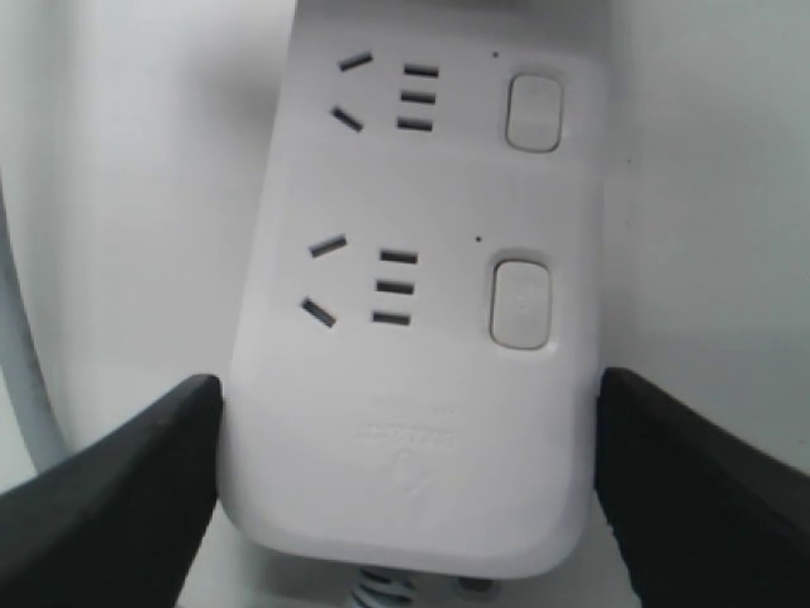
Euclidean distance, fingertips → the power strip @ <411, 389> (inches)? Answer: 0.4 in
